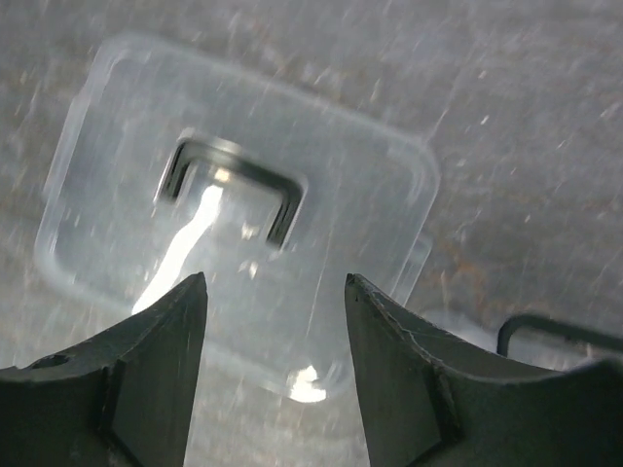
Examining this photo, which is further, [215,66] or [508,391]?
[215,66]

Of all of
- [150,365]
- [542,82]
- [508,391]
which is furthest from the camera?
[542,82]

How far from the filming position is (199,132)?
26.2 cm

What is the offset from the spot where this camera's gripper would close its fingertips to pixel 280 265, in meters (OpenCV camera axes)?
(-0.007, 0.003, 0.117)

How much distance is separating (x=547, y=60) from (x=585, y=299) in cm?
13.9

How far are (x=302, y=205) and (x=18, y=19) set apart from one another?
0.739ft

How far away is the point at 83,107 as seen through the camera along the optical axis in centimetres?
26.5

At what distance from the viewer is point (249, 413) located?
0.276m

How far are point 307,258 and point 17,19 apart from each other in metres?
0.248

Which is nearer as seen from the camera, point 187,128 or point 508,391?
point 508,391

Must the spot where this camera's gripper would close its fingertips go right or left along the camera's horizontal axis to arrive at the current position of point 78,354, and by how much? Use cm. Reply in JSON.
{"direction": "left", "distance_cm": 3.0}

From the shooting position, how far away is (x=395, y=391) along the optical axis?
3.43 inches

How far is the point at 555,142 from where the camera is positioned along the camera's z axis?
0.251 m

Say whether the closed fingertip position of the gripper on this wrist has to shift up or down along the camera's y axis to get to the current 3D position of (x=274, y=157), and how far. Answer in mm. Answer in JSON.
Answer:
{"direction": "up", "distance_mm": 65}

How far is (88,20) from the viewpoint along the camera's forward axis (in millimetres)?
260

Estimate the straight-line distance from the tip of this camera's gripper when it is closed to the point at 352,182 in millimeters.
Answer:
126

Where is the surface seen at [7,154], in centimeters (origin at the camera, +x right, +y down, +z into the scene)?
(-20.8, -5.4, 27.1)

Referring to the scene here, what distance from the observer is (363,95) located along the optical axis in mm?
255

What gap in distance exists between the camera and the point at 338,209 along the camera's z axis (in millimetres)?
261

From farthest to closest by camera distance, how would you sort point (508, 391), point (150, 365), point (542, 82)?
point (542, 82), point (150, 365), point (508, 391)

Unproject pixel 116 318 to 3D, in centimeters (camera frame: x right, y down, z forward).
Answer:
(-13.3, 5.8, 27.6)

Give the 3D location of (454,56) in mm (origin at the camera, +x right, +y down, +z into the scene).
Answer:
(82, -102, 250)

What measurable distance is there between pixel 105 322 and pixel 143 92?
0.511ft

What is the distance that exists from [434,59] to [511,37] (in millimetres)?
43

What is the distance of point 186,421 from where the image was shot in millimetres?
114

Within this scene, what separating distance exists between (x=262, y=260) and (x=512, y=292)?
15.2 centimetres

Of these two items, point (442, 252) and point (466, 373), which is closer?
point (466, 373)
